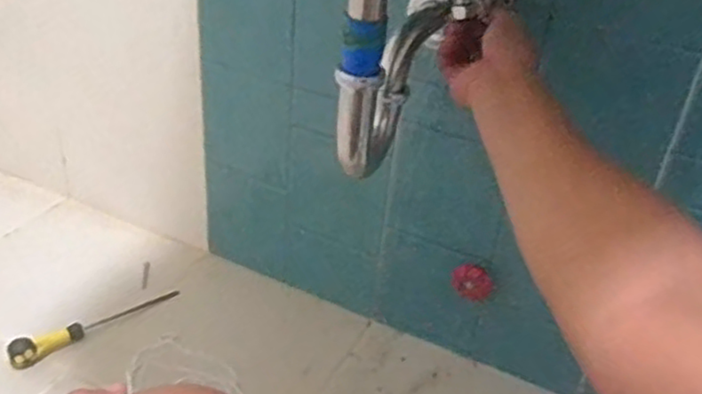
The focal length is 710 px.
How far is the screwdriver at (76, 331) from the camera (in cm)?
95.8
